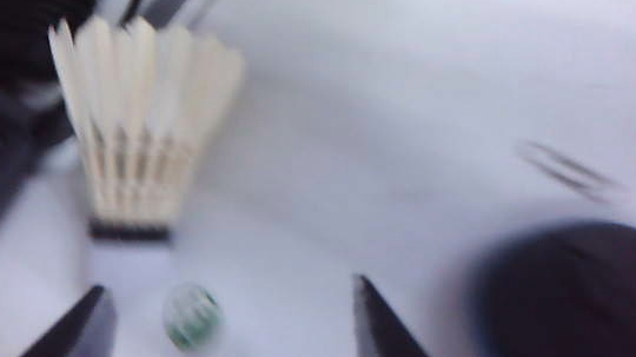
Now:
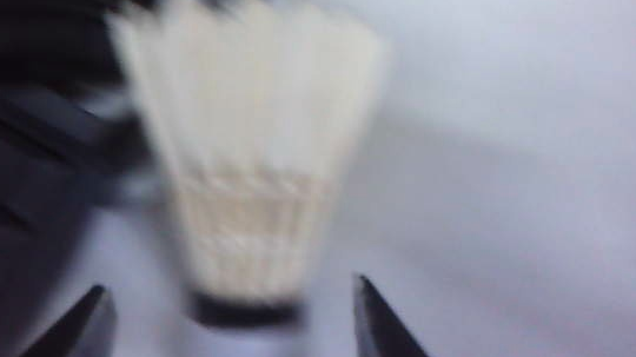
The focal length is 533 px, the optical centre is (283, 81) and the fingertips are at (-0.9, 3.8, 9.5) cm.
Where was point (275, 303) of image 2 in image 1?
[147, 227]
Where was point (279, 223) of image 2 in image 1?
[153, 172]
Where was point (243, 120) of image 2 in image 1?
[132, 101]
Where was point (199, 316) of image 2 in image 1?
[92, 237]
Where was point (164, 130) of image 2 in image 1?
[76, 106]
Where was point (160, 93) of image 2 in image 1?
[76, 81]
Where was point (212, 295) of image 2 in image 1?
[102, 221]
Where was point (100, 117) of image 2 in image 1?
[35, 108]
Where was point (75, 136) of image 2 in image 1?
[15, 121]
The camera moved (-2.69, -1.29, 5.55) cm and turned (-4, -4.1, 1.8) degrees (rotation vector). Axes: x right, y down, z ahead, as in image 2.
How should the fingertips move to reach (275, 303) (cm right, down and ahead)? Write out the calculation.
Same point in image 1: (147, 227)
Lens distortion: small
With the camera's turn undone = (147, 227) rotated by (4, 4.1, -1.8) degrees = (193, 189)
Shift in y = 189 - 303 = -114 px
Pixels from centre = 189 - 81 = 108 px
Depth = (focal length * move down - pixels from centre * move ahead) / shift = (533 * (-1.29) - 108 * 5.55) / (-114) = (-687.57 - 599.4) / (-114) = -1286.97 / (-114) = 11.3 cm
Right of the camera = (x - centre x) * depth / focal length = (275 - 283) * 11.3 / 533 = -0.2 cm
Down from the camera = (y - centre y) * depth / focal length = (303 - 81) * 11.3 / 533 = 4.7 cm
From the fingertips = (right, down, depth) - fingertips = (-0.2, 4.7, 11.3) - (-0.9, 3.8, 9.5) = (0.7, 0.9, 1.8) cm
Between the fingers? maybe
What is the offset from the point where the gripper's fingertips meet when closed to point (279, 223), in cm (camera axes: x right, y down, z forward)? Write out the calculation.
Same point in image 1: (153, 172)
Lens distortion: small
With the camera's turn undone = (153, 172) rotated by (4, 4.1, -1.8) degrees = (196, 136)
Shift in y = 136 - 223 = -87 px
Pixels from centre = 136 - 81 = 55 px
Depth = (focal length * move down - pixels from centre * move ahead) / shift = (533 * (-1.29) - 55 * 5.55) / (-87) = (-687.57 - 305.25) / (-87) = -992.82 / (-87) = 11.4 cm
Right of the camera = (x - centre x) * depth / focal length = (279 - 283) * 11.4 / 533 = -0.1 cm
Down from the camera = (y - centre y) * depth / focal length = (223 - 81) * 11.4 / 533 = 3.0 cm
From the fingertips = (right, down, depth) - fingertips = (-0.1, 3.0, 11.4) - (-0.9, 3.8, 9.5) = (0.8, -0.8, 1.9) cm
Between the fingers? no
